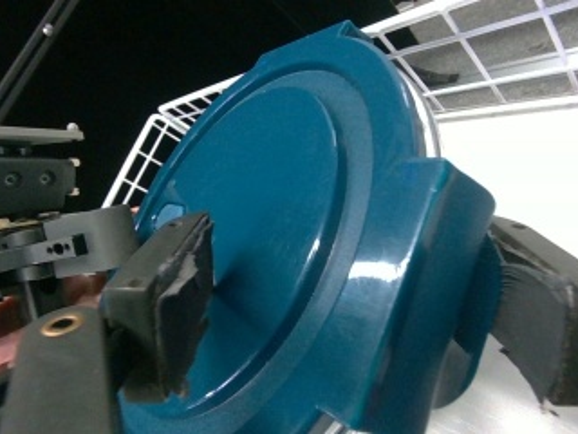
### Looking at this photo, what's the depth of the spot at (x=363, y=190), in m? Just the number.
0.089

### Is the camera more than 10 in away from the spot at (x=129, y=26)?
Yes.

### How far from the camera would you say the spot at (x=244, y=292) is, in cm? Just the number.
11.1

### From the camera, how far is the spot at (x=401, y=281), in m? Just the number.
0.068

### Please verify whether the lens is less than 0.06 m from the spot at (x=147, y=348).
No.

